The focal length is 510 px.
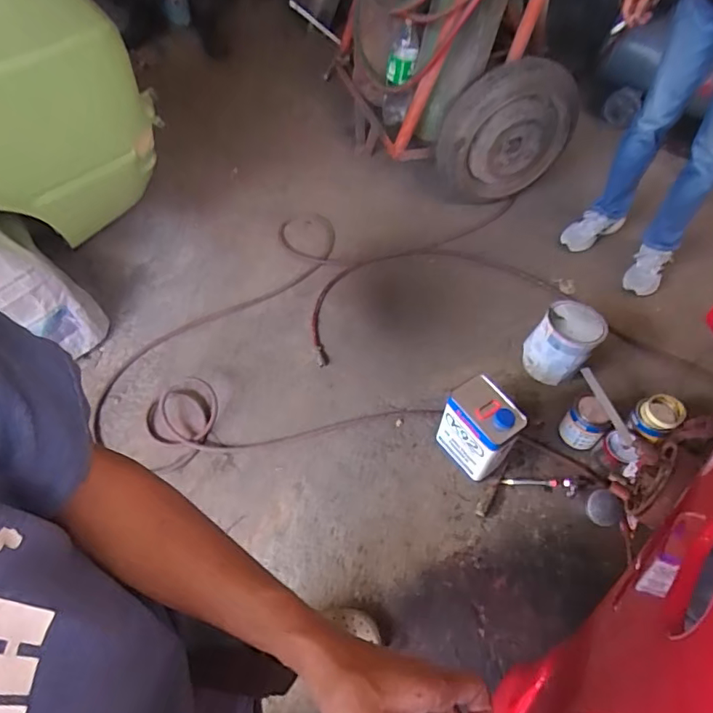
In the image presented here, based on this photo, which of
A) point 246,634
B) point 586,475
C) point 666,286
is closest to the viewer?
point 246,634

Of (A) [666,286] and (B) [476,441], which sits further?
(A) [666,286]

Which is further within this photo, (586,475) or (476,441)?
(586,475)

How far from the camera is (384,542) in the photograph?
127.4 cm

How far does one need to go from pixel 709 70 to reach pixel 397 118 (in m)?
1.088

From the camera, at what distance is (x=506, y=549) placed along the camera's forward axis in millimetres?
1278

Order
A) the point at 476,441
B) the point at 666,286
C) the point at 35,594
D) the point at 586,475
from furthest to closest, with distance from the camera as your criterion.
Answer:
1. the point at 666,286
2. the point at 586,475
3. the point at 476,441
4. the point at 35,594

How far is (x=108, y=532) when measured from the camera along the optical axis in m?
0.340

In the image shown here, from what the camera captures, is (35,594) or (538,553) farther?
(538,553)

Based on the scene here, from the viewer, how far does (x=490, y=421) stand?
1.187 meters

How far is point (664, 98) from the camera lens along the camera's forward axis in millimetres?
1378

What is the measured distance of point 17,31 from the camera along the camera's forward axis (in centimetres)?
114.2

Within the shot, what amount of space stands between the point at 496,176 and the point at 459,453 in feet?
4.029

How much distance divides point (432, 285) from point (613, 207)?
2.678 feet

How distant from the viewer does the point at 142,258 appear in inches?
72.40

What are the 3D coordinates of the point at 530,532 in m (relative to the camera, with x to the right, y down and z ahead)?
(0.462, 0.468, 1.318)

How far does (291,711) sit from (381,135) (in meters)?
1.926

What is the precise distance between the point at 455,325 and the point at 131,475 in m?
1.427

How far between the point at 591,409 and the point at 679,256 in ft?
3.070

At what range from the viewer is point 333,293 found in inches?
67.05

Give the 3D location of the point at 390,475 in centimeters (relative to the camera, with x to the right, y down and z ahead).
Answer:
(9.5, 32.9, 138.0)

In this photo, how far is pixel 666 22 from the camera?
6.299 feet

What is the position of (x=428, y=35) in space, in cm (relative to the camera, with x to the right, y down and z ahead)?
(22.8, -101.3, 161.5)
